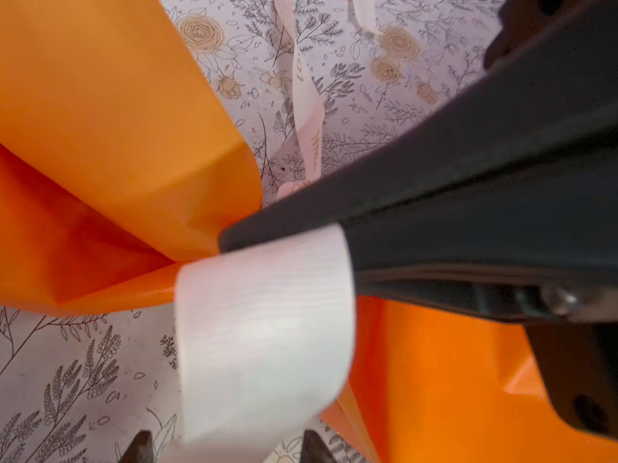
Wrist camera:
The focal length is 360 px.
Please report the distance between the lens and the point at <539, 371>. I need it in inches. About 4.3 in from the camera.
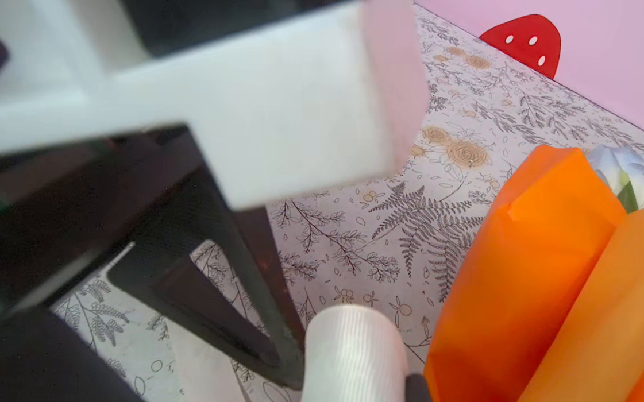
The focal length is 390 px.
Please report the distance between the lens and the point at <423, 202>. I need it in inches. About 13.1 in from the camera.
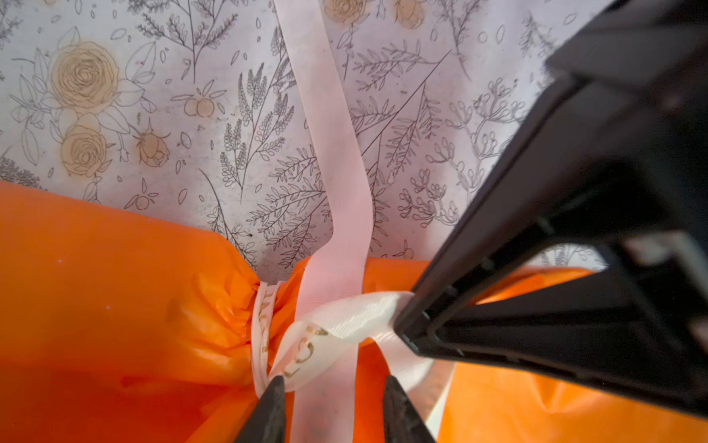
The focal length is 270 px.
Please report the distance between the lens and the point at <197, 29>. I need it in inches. About 6.3 in from the camera.
